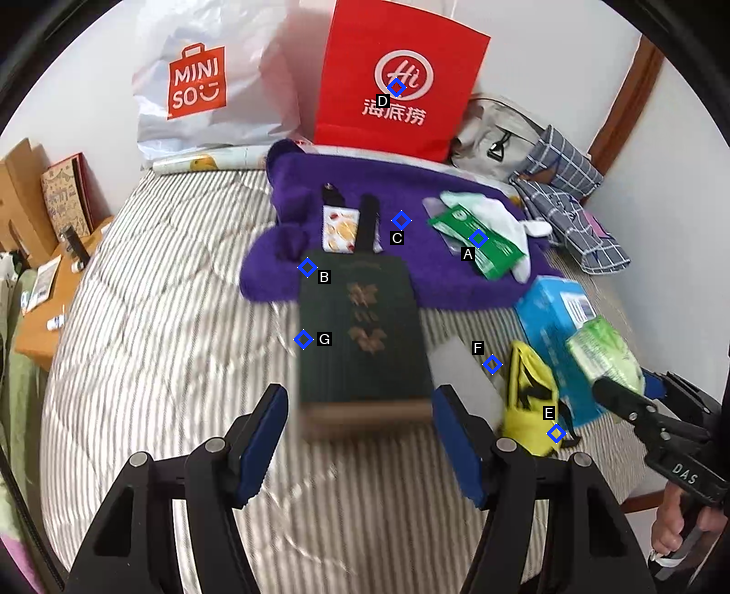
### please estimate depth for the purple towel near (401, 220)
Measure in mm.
approximately 321 millimeters

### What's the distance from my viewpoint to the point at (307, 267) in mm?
approximately 183 millimeters

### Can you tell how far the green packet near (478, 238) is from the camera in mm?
approximately 285 millimeters

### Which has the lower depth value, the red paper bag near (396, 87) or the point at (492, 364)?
the point at (492, 364)

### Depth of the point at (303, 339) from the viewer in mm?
approximately 155 millimeters

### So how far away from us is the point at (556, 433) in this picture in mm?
approximately 166 millimeters

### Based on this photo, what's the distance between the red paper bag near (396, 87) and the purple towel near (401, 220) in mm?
approximately 213 millimeters

